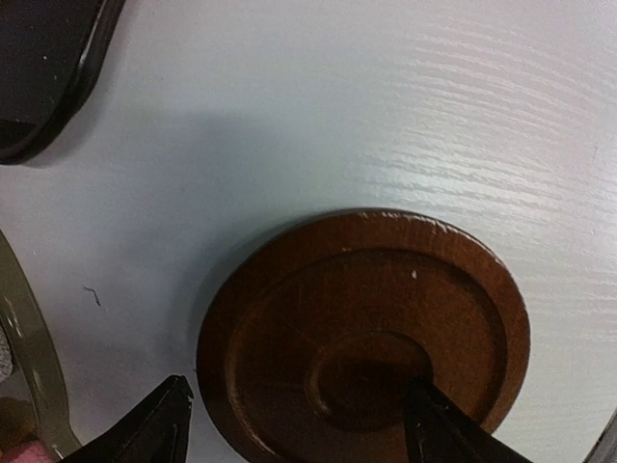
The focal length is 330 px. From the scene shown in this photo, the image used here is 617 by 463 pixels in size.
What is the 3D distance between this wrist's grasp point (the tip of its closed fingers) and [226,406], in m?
0.024

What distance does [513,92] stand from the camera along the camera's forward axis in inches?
3.25

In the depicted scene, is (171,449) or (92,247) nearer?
(171,449)

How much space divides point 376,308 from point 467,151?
0.174ft

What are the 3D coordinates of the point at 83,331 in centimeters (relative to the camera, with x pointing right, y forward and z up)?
(-8.8, 11.0, -4.3)

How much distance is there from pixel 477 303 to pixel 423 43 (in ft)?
0.260

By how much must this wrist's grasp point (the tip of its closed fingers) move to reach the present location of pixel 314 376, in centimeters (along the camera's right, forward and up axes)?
(0.5, 0.0, 0.7)

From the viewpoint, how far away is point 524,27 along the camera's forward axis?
0.078 metres

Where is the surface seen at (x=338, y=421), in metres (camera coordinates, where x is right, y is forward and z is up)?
(0.013, 0.095, -0.064)

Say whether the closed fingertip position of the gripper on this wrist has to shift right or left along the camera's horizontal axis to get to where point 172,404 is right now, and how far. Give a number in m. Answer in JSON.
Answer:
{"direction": "left", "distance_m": 0.036}

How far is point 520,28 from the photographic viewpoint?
7.9cm

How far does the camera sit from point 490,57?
82 mm

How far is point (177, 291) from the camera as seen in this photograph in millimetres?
102

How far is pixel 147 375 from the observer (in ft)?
0.358

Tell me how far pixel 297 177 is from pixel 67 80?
0.076 metres

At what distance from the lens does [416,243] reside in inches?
3.32

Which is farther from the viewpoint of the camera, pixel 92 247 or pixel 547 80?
pixel 92 247

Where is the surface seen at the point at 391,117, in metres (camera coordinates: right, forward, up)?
(0.027, 0.088, 0.031)

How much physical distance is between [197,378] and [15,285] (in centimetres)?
9.3

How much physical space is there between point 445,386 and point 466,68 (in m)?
0.100

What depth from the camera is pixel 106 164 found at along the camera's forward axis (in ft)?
0.324

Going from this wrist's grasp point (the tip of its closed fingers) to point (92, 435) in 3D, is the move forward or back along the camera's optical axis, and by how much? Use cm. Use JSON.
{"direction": "forward", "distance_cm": 2.7}

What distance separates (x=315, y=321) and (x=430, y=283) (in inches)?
1.33

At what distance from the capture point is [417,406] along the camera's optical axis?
0.268 ft
